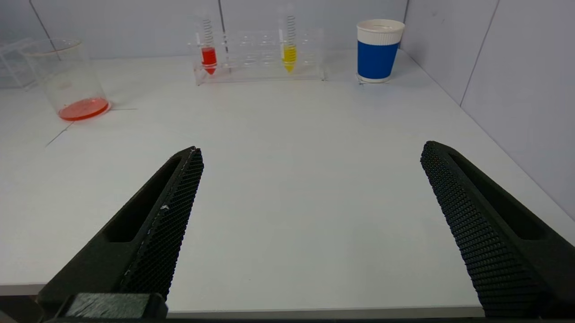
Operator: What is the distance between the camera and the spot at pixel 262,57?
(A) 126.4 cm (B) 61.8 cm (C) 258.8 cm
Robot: (B) 61.8 cm
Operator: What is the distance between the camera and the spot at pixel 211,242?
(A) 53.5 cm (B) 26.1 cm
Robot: (B) 26.1 cm
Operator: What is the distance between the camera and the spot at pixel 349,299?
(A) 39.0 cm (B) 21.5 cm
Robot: (B) 21.5 cm
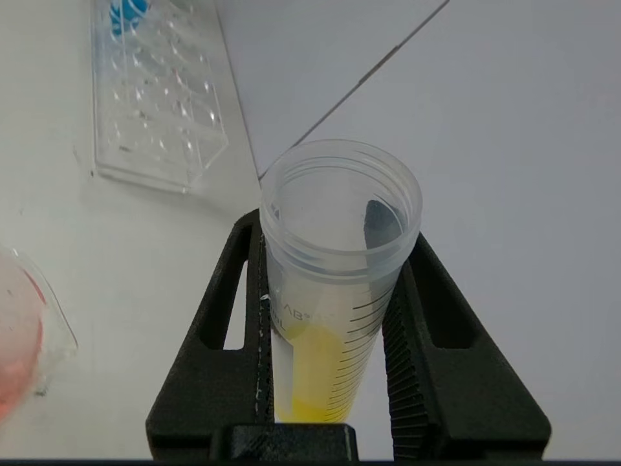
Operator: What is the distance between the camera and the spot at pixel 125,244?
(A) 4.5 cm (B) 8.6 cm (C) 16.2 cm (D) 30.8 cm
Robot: (D) 30.8 cm
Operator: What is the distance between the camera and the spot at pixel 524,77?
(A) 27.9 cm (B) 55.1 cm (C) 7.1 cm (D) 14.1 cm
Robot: (A) 27.9 cm
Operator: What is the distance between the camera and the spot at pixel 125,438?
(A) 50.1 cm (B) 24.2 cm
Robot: (B) 24.2 cm
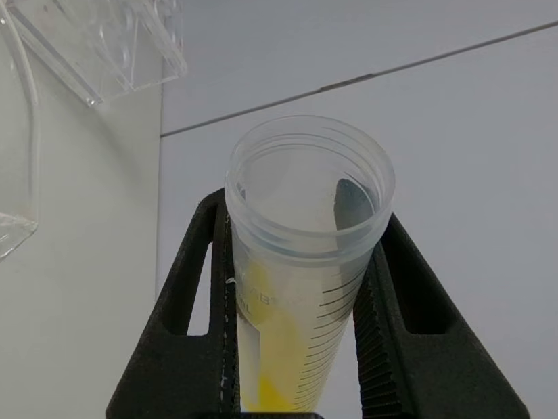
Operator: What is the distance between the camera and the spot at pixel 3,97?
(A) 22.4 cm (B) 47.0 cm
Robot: (A) 22.4 cm
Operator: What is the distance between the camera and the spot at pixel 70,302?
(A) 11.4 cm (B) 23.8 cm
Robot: (B) 23.8 cm
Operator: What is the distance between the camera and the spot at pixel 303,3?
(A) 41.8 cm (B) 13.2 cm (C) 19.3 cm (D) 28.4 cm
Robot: (A) 41.8 cm
